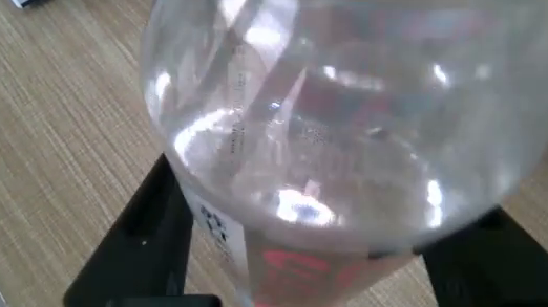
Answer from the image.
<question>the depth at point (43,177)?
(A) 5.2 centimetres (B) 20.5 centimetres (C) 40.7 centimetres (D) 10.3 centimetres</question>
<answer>B</answer>
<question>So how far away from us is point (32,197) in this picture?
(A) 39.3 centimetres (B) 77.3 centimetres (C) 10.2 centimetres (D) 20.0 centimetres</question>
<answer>D</answer>
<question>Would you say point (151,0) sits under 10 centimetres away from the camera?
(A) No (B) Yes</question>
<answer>A</answer>
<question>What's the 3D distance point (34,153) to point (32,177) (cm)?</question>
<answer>1.6 centimetres</answer>
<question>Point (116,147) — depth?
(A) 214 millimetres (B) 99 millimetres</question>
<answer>A</answer>
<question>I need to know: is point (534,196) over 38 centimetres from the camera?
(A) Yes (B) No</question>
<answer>B</answer>
